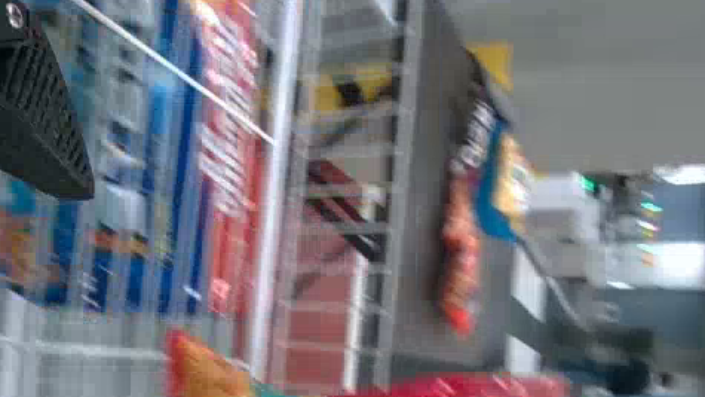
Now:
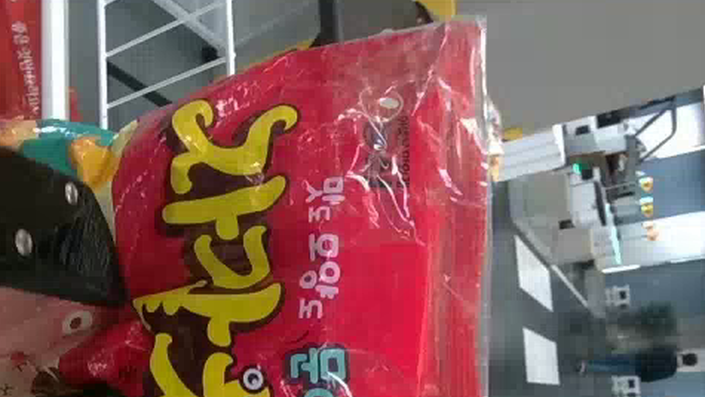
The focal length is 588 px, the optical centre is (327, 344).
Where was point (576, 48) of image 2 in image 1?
[608, 113]
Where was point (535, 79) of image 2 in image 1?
[565, 132]
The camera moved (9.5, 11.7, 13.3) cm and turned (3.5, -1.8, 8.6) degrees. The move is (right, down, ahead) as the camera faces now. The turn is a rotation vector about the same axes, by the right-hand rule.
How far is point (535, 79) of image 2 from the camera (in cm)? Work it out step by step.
In image 1: (565, 132)
Lens distortion: small
Without the rotation = (565, 132) rotated by (-3.5, 1.8, -8.6) degrees = (550, 135)
Disparity in y = 135 − 79 = 56 px
Pixels from centre = 135 − 344 = -209 px
Depth = (focal length × move down − pixels from centre × move ahead) / disparity = (588 × 11.7 − (-209) × 13.3) / 56 = (6879.6 − (-2779.7)) / 56 = 9659.3 / 56 = 172.5 cm
